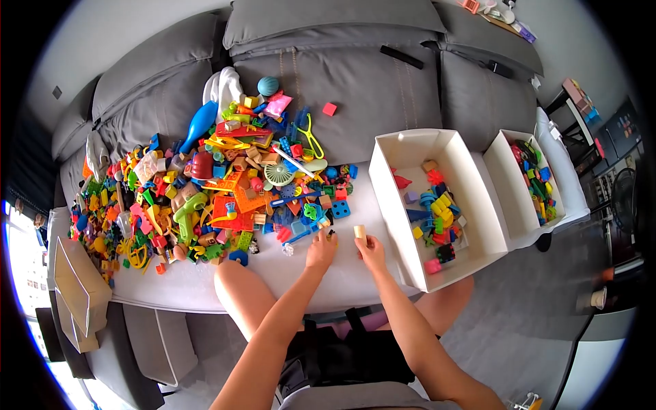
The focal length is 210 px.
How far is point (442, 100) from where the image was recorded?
2.249 feet

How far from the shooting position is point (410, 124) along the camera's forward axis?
59.9cm

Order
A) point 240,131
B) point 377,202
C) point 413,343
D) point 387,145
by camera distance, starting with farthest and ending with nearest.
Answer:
point 377,202 > point 387,145 > point 240,131 > point 413,343

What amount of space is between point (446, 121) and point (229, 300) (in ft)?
3.162

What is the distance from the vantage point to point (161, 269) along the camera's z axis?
54.3 centimetres

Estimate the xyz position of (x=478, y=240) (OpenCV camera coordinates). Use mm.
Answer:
(464, 103, 523)

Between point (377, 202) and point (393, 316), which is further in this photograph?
point (377, 202)

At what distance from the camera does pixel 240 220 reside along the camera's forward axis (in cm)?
58.1

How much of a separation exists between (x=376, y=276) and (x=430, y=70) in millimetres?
721

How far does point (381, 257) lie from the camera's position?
1.715 feet

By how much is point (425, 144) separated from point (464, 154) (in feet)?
0.430

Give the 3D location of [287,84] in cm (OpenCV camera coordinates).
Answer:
(-11.9, -36.4, 54.2)

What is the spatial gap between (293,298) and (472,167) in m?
0.590

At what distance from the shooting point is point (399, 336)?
1.244 ft

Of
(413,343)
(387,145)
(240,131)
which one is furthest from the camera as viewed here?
(387,145)

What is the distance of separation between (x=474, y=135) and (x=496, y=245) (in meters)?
0.454

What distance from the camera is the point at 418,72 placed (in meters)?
0.560

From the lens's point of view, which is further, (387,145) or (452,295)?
(387,145)

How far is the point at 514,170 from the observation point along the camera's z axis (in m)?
0.530

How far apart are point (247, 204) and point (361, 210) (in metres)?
0.346

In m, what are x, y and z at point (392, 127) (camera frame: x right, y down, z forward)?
(0.201, -0.246, 0.597)

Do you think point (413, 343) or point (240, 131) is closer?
point (413, 343)

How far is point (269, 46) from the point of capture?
0.513 meters
